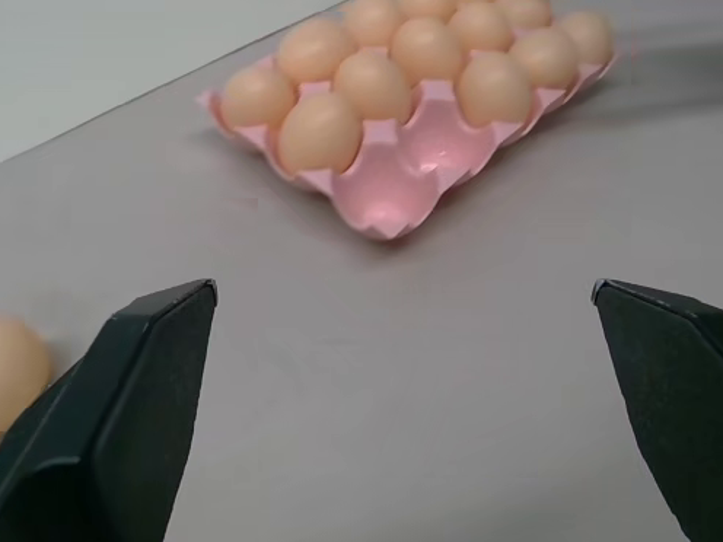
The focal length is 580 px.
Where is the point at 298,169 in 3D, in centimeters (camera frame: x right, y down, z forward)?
(-2.9, -4.6, 26.1)

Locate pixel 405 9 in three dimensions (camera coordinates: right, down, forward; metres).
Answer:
(0.027, -0.158, 0.345)

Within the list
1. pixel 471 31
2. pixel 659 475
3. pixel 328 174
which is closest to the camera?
pixel 659 475

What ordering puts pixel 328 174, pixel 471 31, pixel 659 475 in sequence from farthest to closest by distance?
pixel 471 31
pixel 328 174
pixel 659 475

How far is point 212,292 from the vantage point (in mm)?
101

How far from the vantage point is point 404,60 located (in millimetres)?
305

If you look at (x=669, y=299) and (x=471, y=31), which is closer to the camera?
(x=669, y=299)

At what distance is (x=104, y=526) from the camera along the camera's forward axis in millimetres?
61

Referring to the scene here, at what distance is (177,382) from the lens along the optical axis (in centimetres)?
8.0

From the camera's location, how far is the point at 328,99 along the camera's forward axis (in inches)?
10.53

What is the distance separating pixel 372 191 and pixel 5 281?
164mm

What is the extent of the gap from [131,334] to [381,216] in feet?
0.628

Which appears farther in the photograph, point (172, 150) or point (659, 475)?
point (172, 150)

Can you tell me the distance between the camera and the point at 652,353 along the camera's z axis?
87 millimetres

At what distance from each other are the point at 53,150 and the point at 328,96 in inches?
5.82

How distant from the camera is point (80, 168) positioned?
287 mm

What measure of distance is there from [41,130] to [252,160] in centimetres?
11.6

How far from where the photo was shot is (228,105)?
0.277 metres

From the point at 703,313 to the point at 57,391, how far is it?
0.276 feet

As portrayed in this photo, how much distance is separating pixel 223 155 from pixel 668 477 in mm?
264

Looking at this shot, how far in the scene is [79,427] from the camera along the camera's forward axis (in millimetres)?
60

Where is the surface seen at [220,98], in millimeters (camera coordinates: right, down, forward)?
(-71, -87, 287)

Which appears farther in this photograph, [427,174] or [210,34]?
[210,34]
